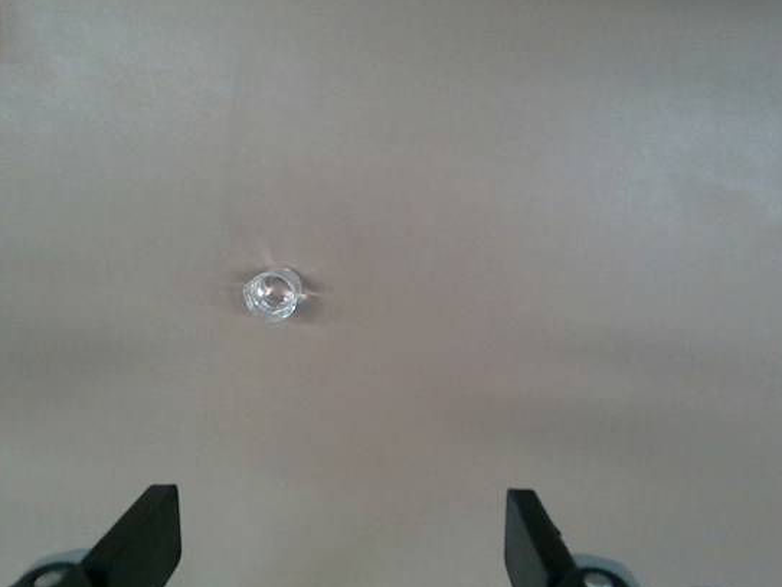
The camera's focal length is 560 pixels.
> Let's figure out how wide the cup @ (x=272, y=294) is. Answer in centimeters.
about 6 centimeters
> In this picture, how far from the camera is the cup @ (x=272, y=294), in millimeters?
about 590 millimeters
